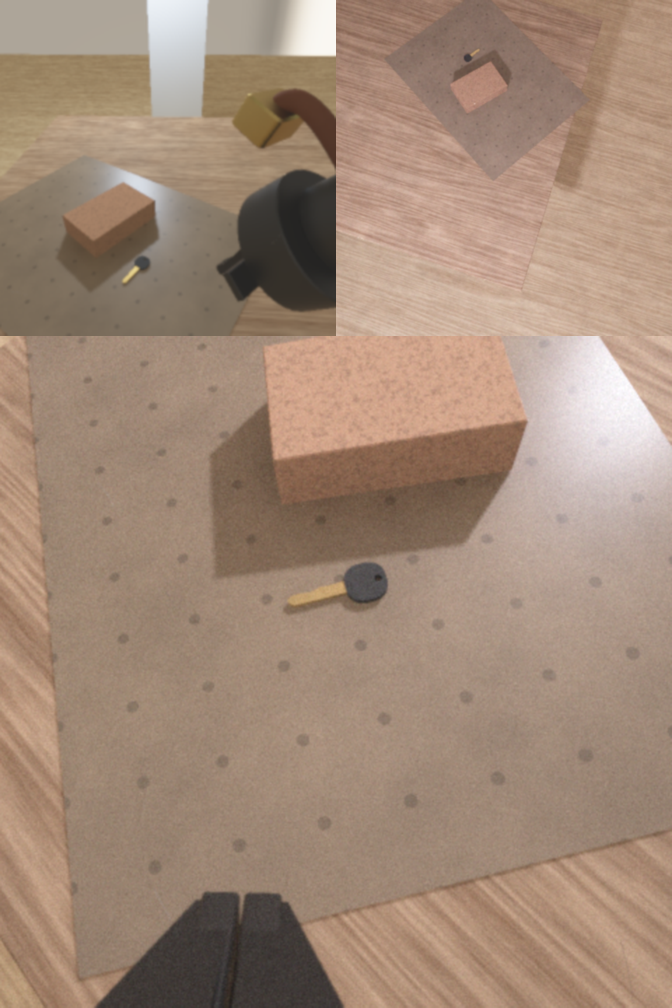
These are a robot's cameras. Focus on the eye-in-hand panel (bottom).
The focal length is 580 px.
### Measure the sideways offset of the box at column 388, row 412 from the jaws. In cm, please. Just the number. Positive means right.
5.5

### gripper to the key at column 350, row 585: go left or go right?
right

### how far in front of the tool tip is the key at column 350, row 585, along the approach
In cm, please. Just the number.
21.7

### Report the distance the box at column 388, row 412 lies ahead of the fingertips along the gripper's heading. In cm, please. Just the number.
24.0

